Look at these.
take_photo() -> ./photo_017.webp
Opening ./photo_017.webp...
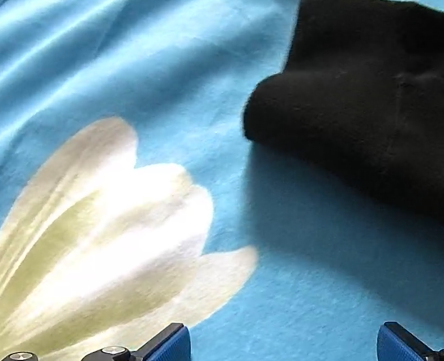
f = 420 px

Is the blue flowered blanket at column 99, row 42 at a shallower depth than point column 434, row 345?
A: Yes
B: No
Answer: B
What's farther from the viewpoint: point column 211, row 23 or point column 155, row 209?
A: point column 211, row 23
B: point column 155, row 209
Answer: A
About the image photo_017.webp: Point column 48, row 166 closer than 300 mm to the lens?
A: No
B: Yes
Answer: B
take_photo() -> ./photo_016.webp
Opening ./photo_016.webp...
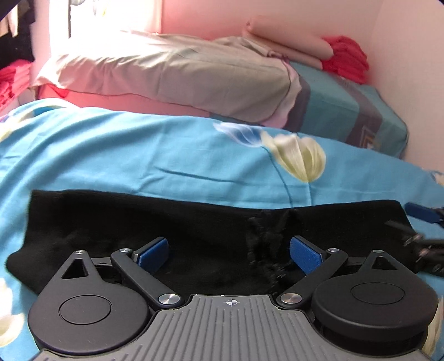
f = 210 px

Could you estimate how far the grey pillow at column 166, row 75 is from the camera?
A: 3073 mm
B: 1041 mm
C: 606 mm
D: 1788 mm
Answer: C
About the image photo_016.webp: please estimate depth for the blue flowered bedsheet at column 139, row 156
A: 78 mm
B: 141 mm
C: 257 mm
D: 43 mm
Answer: C
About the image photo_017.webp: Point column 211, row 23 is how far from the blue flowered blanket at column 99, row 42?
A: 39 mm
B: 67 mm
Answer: B
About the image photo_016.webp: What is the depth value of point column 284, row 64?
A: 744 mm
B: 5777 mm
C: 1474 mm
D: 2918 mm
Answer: A
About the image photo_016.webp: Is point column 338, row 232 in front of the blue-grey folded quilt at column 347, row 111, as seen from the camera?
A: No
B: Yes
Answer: B
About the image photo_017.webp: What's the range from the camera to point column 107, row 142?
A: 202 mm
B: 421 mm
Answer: A
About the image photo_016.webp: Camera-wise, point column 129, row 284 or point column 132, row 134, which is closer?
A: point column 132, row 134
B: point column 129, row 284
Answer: B
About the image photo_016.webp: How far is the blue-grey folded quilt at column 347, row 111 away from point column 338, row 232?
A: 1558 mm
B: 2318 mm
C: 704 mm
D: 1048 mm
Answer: C
